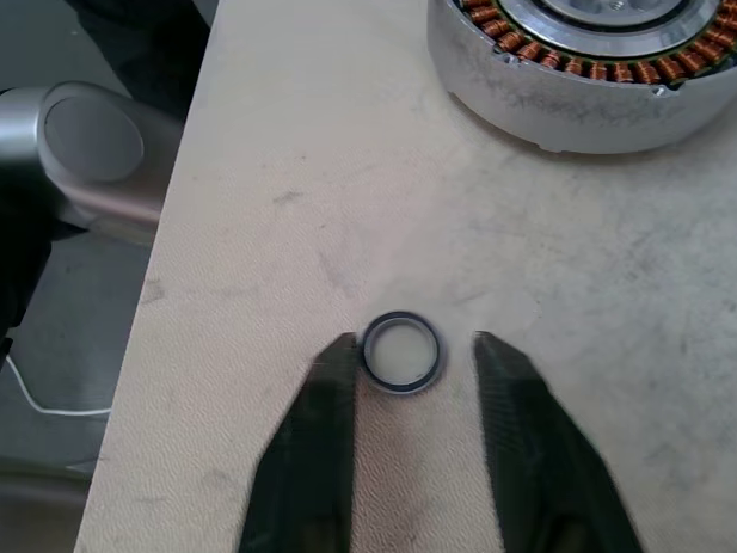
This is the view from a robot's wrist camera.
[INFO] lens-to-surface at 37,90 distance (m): 0.28
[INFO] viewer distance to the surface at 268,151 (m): 0.13
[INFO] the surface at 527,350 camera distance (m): 0.11
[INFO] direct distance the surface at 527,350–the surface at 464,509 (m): 0.04
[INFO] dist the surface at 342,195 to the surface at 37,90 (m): 0.26
